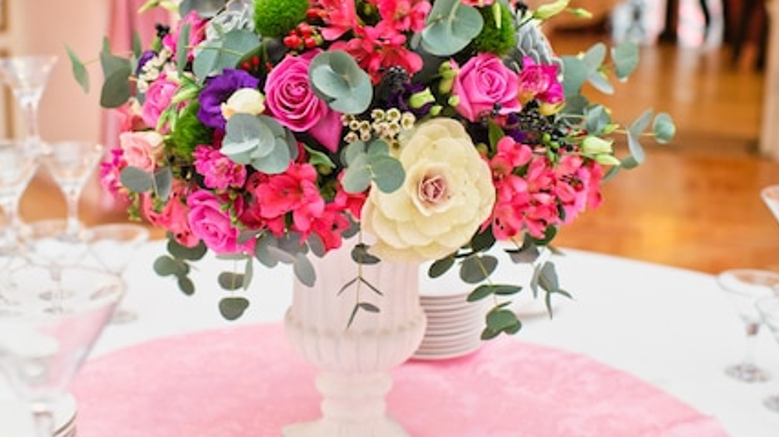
- The white ceramic vase at (355, 373) — depth? I need it in m.
- 1.5 m
- The floral bouquet at (361, 103) — depth? I need it in m.
- 1.4 m
- Point (32, 330) — depth? I need it in m.
- 1.2 m
- Point (507, 92) — depth? I need it in m.
- 1.4 m
- Point (564, 192) — depth? I need it in m.
- 1.4 m
- Point (613, 375) — depth? I need it in m.
- 1.8 m
- How far is the white ceramic vase at (355, 373) to the floral bouquet at (361, 103)? I need it in m.
- 0.3 m
